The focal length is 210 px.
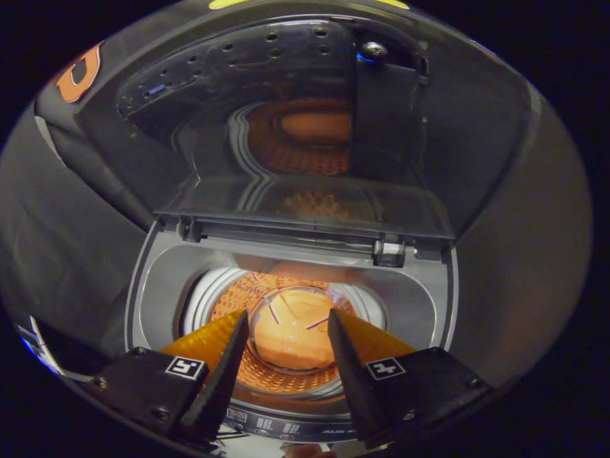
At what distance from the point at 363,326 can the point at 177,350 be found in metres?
0.116

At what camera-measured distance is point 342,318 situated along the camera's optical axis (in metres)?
0.134

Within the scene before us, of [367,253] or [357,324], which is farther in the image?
[367,253]

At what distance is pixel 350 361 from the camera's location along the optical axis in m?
0.080

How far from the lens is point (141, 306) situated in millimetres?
177

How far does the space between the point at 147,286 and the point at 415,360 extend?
11.24 inches

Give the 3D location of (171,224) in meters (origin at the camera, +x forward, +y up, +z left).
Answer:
(0.242, 0.008, 0.184)

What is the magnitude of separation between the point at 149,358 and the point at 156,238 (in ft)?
0.769

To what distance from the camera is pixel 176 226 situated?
235 mm

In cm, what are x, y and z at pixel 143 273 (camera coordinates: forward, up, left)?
(20.2, -6.7, 21.2)

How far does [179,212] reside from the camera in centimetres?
22.9

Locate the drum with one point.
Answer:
[287, 378]

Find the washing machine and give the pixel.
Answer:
(160,299)

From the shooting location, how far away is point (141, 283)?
19.4 centimetres

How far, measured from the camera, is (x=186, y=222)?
0.765ft

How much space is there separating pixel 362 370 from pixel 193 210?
24.3 cm

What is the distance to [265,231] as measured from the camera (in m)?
0.216
